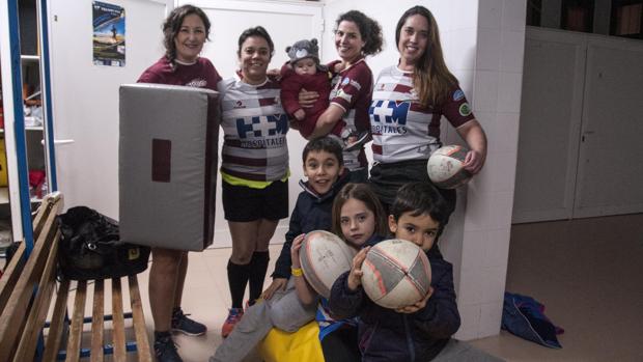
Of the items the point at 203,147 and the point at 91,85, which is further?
the point at 91,85

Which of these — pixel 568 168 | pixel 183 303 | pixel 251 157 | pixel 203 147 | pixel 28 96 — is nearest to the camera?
pixel 203 147

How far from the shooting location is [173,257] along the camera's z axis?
7.57 ft

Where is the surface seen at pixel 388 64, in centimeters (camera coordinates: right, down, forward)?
(46, -80, 364)

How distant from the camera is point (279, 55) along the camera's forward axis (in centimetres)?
432

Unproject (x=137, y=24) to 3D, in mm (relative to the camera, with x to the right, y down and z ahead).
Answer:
(-1311, -1116, 3764)

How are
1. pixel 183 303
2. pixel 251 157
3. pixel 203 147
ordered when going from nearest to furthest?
pixel 203 147 < pixel 251 157 < pixel 183 303

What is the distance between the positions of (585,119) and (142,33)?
14.9 feet

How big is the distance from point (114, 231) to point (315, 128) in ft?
3.51

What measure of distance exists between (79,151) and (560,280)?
3499 millimetres

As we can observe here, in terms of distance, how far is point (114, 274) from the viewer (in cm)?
244

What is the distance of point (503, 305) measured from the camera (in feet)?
9.72

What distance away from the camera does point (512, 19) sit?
8.41ft

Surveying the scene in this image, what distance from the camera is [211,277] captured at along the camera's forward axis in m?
3.62

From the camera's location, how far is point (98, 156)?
147 inches

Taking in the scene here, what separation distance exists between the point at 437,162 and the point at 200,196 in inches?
38.8

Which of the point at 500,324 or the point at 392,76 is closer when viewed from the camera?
the point at 392,76

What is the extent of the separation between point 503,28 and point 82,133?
9.10 feet

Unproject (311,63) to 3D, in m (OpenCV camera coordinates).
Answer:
(-0.05, -0.56, 2.53)

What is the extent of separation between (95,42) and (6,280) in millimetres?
2348

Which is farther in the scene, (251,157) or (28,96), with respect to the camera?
(28,96)

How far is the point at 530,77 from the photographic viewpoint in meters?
5.29

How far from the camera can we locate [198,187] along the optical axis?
2.11m
